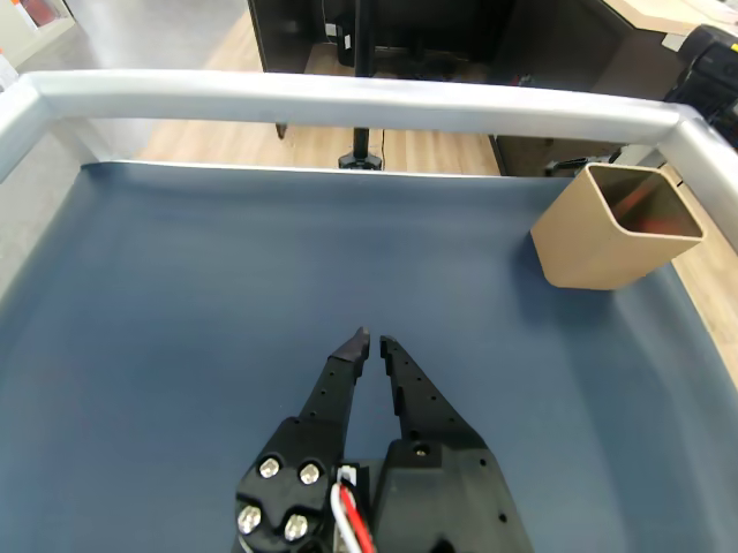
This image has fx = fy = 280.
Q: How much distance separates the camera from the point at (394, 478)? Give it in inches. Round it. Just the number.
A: 3
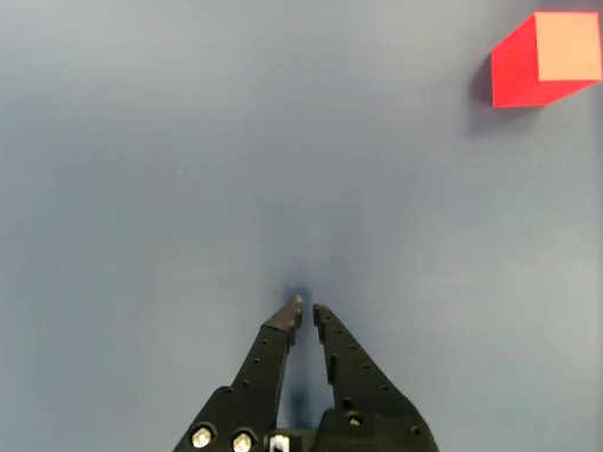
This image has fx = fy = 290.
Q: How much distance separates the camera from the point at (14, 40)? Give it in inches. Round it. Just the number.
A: 6
